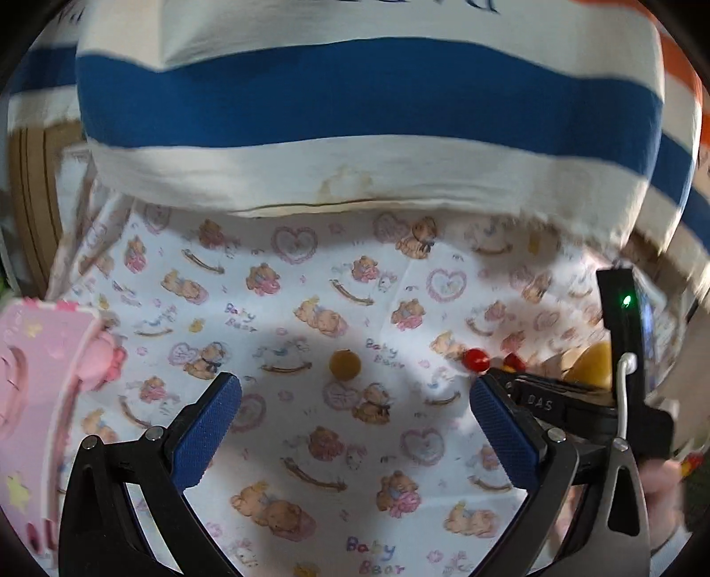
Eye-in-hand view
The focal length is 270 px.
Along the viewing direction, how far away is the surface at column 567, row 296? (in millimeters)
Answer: 222 mm
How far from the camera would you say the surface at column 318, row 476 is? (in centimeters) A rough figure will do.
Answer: 14 cm
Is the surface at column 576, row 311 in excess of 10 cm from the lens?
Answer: yes
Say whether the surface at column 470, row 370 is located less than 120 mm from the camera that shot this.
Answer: no
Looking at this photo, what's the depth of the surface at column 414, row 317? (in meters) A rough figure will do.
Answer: 0.25 m
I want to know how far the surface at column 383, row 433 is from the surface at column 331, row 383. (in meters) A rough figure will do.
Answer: 0.05 m
